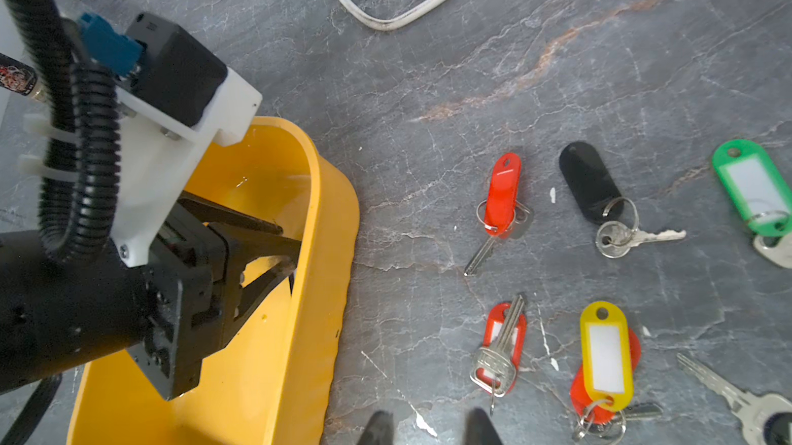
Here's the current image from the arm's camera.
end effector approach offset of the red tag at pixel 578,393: 60 millimeters
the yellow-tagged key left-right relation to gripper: Right
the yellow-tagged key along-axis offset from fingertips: 67 millimeters
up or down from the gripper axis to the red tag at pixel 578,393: Down
